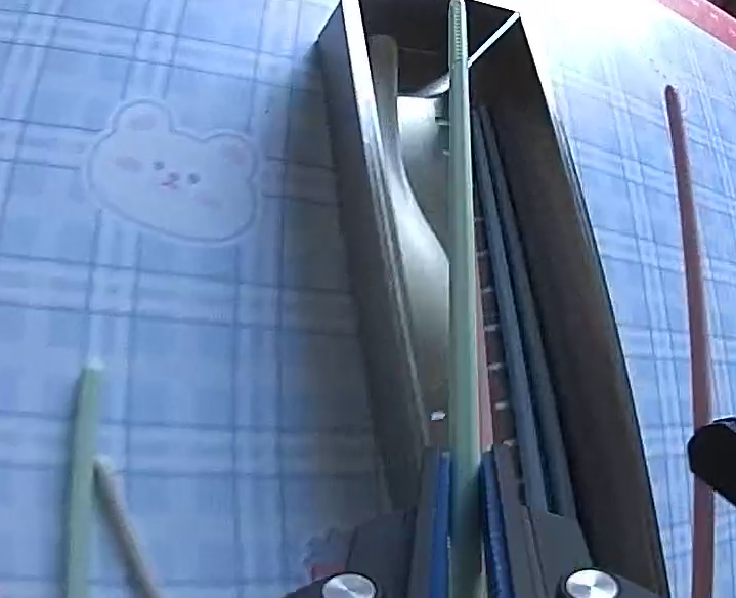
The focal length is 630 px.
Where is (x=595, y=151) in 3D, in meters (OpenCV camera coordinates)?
(0.122, -0.082, 0.321)

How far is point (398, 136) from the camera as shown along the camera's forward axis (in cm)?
25.7

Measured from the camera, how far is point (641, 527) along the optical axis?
8.38 inches

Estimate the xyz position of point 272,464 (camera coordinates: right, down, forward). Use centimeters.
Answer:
(-3.3, 5.5, 20.5)

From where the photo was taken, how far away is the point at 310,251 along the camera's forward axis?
0.234m

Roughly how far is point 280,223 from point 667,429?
210 millimetres

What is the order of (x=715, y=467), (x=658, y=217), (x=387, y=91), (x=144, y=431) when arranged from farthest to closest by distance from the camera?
(x=658, y=217), (x=387, y=91), (x=144, y=431), (x=715, y=467)

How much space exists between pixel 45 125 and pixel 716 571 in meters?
0.370

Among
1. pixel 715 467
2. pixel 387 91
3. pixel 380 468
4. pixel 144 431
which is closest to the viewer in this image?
pixel 715 467

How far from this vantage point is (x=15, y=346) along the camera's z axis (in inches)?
7.10

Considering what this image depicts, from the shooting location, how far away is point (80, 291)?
0.638ft

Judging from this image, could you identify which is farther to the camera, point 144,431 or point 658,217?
point 658,217

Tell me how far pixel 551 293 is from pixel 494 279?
0.025 meters

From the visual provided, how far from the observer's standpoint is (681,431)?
289 mm

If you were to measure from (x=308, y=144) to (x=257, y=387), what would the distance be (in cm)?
9.9

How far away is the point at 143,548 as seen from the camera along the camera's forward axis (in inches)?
7.06

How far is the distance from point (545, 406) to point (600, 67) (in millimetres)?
222

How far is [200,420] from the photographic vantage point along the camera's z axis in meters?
0.199

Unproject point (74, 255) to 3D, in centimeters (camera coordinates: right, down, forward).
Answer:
(-10.0, -1.5, 19.6)

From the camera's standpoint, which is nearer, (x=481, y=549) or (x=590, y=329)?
(x=481, y=549)

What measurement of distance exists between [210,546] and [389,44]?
0.209 meters

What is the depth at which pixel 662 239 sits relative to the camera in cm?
32.4

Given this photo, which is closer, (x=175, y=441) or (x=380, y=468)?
(x=175, y=441)
